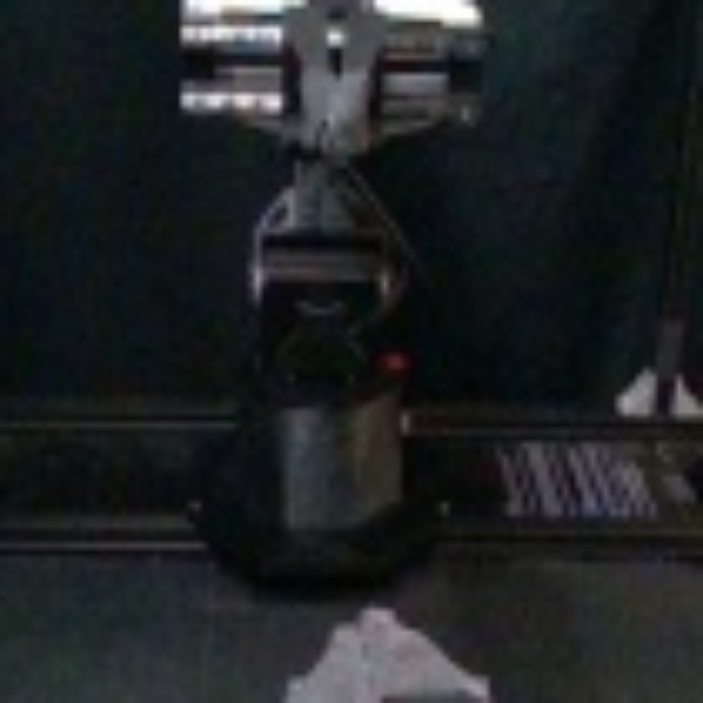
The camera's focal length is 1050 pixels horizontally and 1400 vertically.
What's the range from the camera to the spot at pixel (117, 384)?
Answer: Around 101.1 centimeters.
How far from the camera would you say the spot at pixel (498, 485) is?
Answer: Around 88.8 centimeters.
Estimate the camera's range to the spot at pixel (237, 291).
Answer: Around 99.0 centimeters.
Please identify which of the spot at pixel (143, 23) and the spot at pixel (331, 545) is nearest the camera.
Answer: The spot at pixel (331, 545).
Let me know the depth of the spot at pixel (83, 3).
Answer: Around 91.9 centimeters.
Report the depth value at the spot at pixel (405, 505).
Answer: Around 80.9 centimeters.
